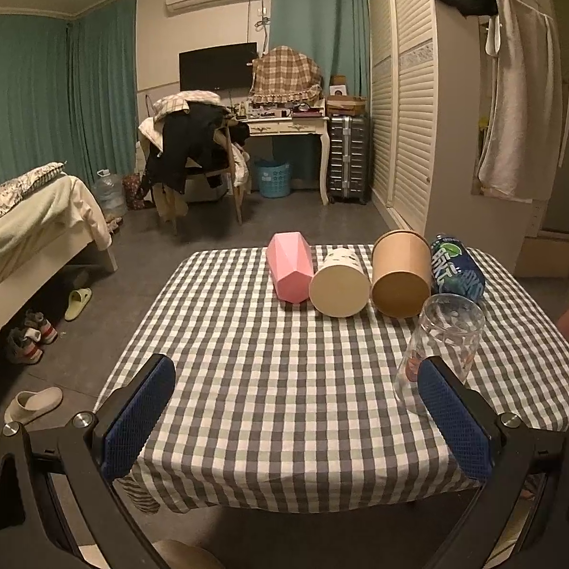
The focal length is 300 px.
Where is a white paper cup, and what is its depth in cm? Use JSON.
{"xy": [340, 285], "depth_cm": 34.1}
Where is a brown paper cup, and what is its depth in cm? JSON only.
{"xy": [401, 253], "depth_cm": 33.9}
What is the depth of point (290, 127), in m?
2.001
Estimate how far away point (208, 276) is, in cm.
45.0
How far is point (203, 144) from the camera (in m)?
1.370
